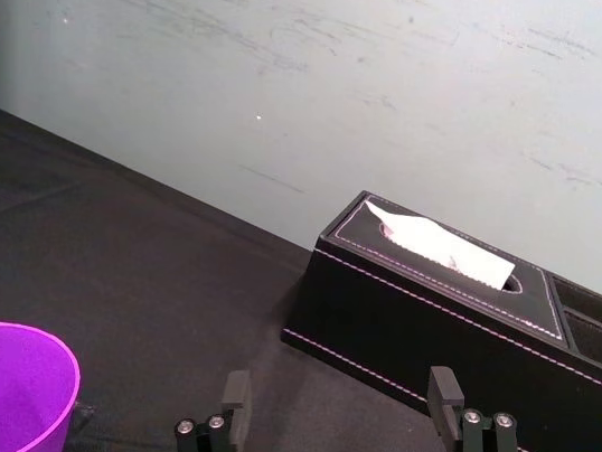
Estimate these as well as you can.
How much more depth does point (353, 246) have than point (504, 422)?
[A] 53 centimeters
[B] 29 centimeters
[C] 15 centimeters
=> C
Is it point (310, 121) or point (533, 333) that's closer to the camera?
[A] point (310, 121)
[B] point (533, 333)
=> B
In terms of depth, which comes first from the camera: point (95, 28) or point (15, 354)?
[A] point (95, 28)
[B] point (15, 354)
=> B
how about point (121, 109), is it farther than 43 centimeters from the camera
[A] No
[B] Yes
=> B
